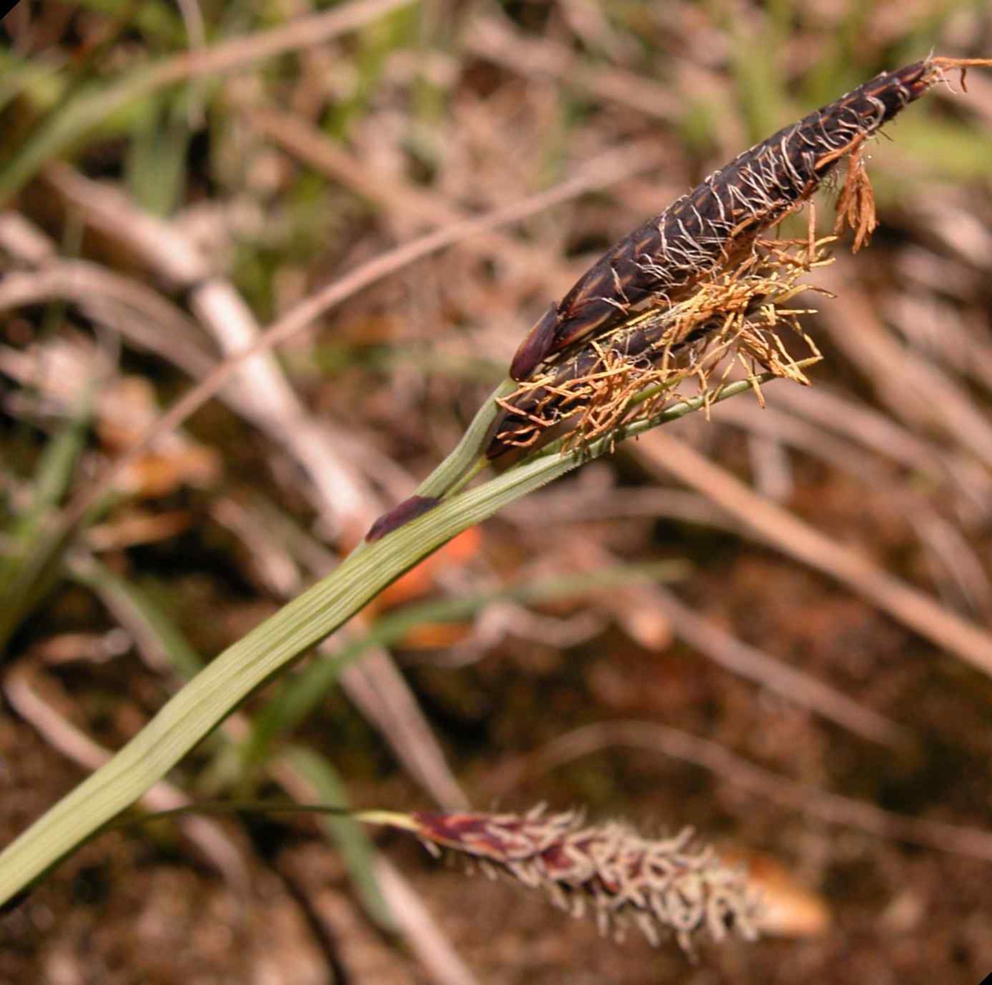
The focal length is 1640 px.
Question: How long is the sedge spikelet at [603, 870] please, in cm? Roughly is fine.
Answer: ~2 centimetres

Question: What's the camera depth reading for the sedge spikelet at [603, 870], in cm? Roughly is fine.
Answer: ~8 centimetres

